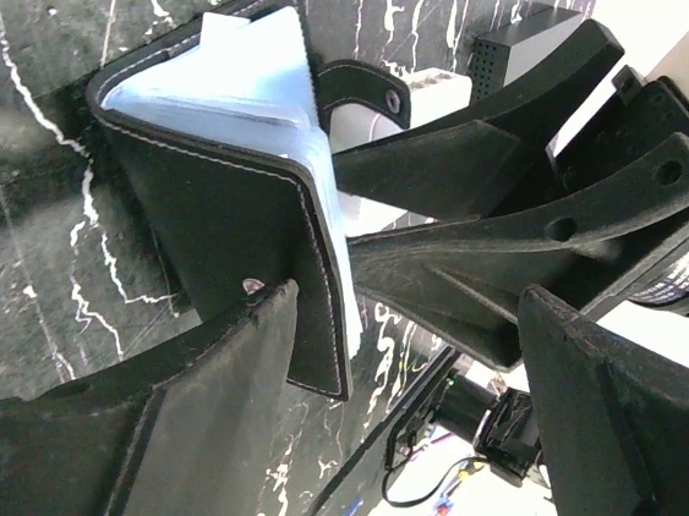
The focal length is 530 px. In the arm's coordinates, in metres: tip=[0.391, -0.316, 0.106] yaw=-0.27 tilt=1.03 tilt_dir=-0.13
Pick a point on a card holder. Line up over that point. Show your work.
Card holder: pixel (229, 198)
Spot straight below the gripper: (349, 264)
Error right in the image ≈ -0.015 m
Error up in the image ≈ 0.024 m
Image right, in the arm's axes = (cos(yaw), sin(yaw)) = (cos(-0.27), sin(-0.27)) = (0.964, -0.267)
Image up, in the arm's axes = (-sin(yaw), cos(yaw)) = (0.267, 0.964)
Move = error right × image right + error up × image up = -0.015 × (0.964, -0.267) + 0.024 × (0.267, 0.964) = (-0.008, 0.027) m
New position = tip + move = (0.391, -0.316) + (-0.008, 0.027) = (0.383, -0.289) m
Length of the move = √((-0.008)² + 0.027²) = 0.028 m
Lined up before moving (within 0.02 m)? 0.028 ≥ 0.02, so no
